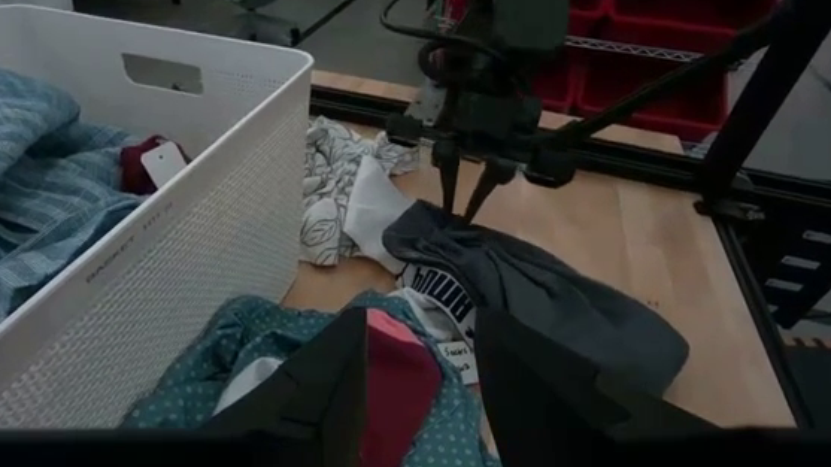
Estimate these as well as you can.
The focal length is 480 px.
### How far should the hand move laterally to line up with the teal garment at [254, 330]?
9.7 centimetres to the left.

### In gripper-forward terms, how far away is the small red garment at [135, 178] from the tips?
23.3 centimetres.

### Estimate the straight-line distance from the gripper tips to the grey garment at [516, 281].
31.5 centimetres.

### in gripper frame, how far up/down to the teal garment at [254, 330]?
11.2 centimetres down.

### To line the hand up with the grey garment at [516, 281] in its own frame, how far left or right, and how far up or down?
10.4 centimetres to the right, 11.0 centimetres down.

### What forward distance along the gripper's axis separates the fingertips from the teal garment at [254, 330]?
19.5 centimetres.

